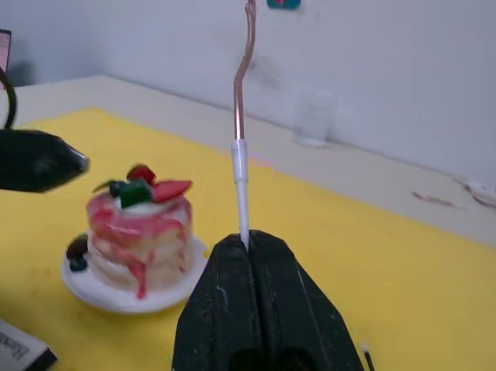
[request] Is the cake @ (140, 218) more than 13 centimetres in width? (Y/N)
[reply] N
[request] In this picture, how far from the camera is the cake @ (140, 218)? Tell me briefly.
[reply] The depth of the cake @ (140, 218) is 0.242 metres.
